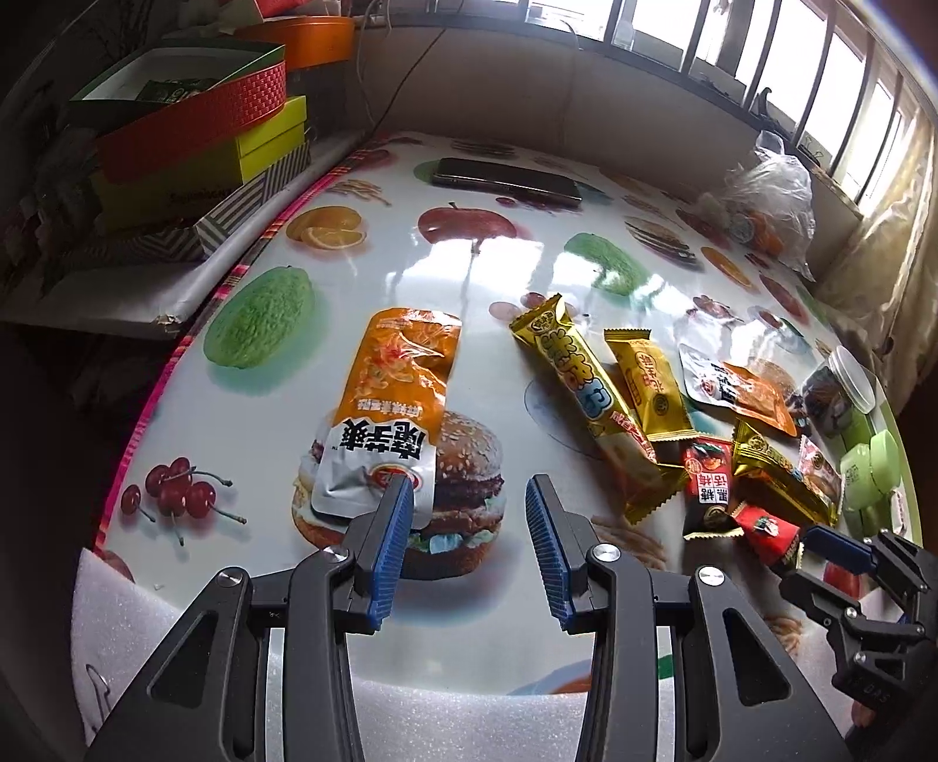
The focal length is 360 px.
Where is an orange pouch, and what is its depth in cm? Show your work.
Position in the image: (388, 416)
Endpoints: (339, 406), (441, 422)
Apparent span = sqrt((441 - 339)^2 + (422 - 406)^2) = 103 px
Actual span: about 5.0 cm
Depth = focal length * actual span / apparent span = 360 * 5.0 / 103 = 17.5 cm
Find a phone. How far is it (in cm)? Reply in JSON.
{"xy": [457, 173], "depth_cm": 33.5}
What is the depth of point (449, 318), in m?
0.21
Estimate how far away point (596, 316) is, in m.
0.23
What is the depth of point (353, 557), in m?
0.08
